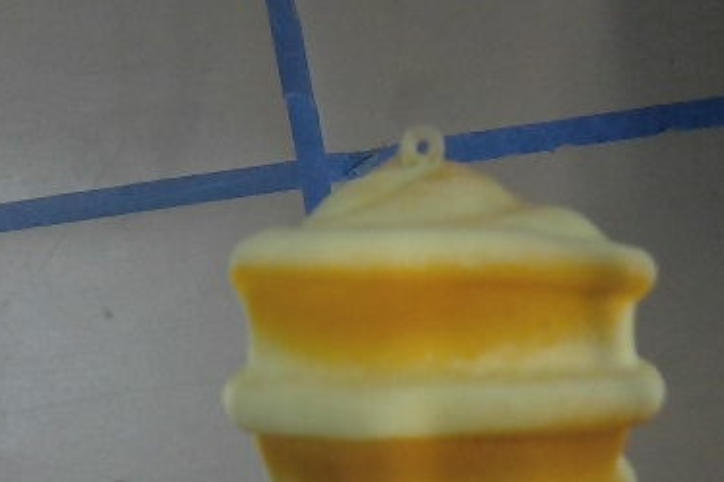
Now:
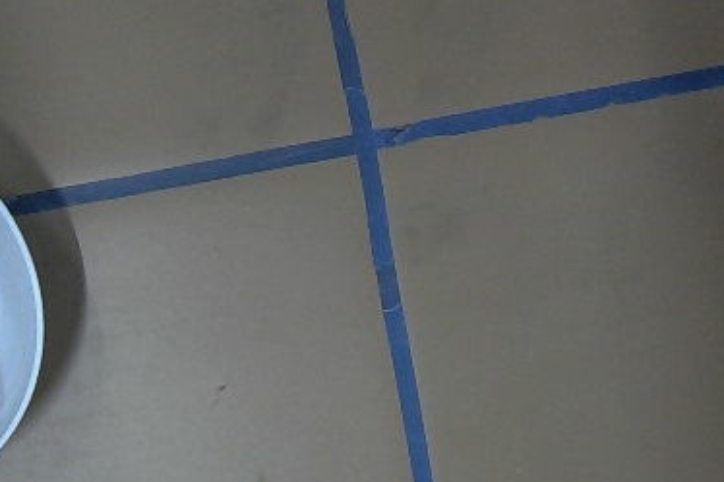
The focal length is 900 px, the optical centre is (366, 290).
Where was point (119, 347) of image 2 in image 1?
out of view
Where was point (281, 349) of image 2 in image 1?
[196, 440]
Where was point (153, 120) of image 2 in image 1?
[2, 132]
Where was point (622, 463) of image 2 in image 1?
out of view
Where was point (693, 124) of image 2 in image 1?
out of view
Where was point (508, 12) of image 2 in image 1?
out of view
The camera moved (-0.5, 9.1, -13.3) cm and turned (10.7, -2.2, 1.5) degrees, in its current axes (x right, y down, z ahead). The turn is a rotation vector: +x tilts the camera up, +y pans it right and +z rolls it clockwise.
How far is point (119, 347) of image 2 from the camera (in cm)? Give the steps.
Same point in image 1: out of view, so can't triangulate
Depth ≈ 46.0 cm
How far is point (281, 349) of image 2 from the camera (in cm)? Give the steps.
Same point in image 1: (196, 440)
Lens distortion: small
Without the rotation = (196, 440) rotated by (-10.7, 2.2, -1.5) degrees = (230, 623)
Shift in y = 623 − 349 = 274 px
Pixels from centre = 623 − 290 = 333 px
Depth = (focal length × move down − pixels from centre × move ahead) ÷ shift = (900 × 9.1 − 333 × (-13.3)) ÷ 274 = (8190 − (-4428.9)) ÷ 274 = 12618.9 ÷ 274 = 46.1 cm
